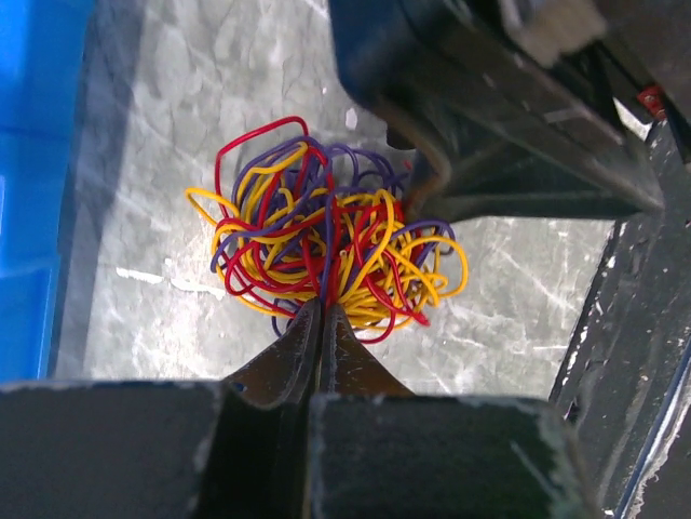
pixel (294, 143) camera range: 17 cm
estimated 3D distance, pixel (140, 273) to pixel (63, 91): 7 cm
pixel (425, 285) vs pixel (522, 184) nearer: pixel (522, 184)
